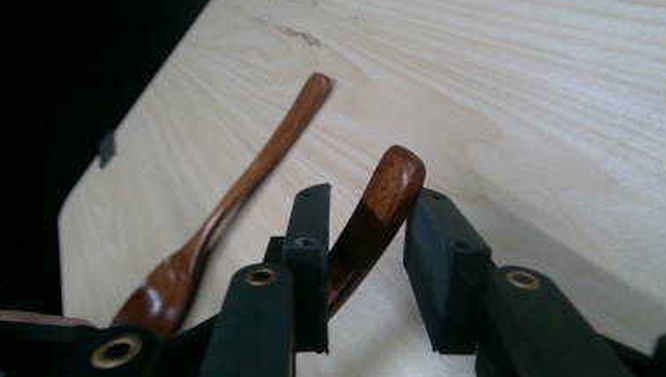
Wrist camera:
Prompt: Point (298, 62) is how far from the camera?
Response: 23 cm.

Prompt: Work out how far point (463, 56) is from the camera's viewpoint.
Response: 16 cm.

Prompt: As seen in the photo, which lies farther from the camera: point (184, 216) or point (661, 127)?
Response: Point (184, 216).

